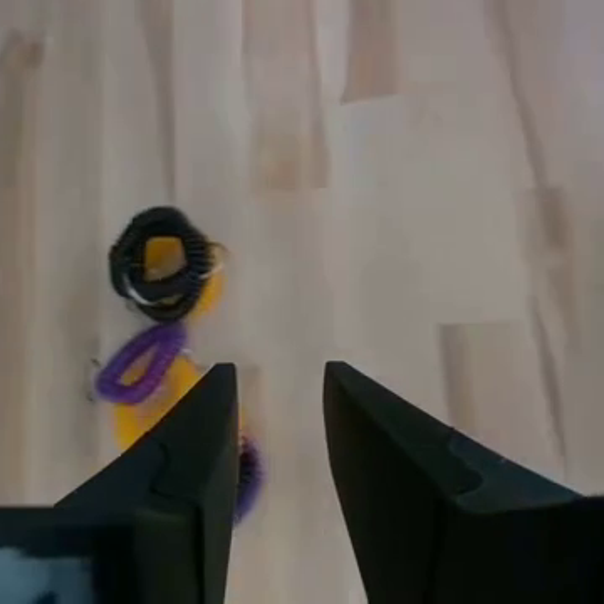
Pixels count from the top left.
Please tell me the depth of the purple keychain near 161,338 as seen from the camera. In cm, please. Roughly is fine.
29 cm from the camera.

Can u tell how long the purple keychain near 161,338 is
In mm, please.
Estimated 54 mm.

